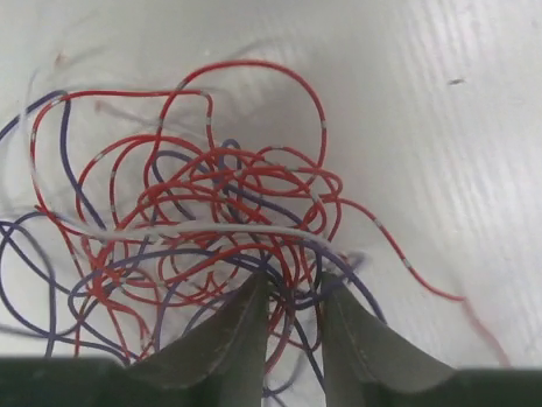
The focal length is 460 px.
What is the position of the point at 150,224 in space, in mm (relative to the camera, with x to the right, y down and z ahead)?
(-46, 8, 179)

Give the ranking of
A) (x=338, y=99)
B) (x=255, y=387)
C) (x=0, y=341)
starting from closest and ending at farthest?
(x=255, y=387) → (x=338, y=99) → (x=0, y=341)

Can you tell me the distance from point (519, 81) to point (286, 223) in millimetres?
92

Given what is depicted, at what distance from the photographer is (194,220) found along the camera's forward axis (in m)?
0.175

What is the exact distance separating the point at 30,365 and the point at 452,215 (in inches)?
6.08

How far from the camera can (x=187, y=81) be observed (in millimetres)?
165

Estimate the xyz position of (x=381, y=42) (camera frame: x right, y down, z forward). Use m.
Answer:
(0.036, -0.052, 0.150)

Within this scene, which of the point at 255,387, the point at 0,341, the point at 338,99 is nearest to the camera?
the point at 255,387

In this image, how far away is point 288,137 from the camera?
0.540ft

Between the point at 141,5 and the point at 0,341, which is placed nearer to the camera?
the point at 141,5

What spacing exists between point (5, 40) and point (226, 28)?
81 mm

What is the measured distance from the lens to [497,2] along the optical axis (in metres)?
0.141

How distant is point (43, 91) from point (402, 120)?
0.131m

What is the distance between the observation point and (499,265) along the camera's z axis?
167mm

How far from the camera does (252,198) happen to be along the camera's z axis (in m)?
0.166

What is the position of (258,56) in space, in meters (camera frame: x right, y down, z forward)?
(-0.004, -0.049, 0.158)

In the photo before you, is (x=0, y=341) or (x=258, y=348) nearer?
(x=258, y=348)

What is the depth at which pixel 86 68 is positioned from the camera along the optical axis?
0.555ft

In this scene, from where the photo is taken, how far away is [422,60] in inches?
5.90

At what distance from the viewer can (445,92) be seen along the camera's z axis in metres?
0.151

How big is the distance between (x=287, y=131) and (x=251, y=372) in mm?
88

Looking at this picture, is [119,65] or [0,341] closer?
[119,65]

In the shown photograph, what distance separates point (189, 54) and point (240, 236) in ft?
0.216
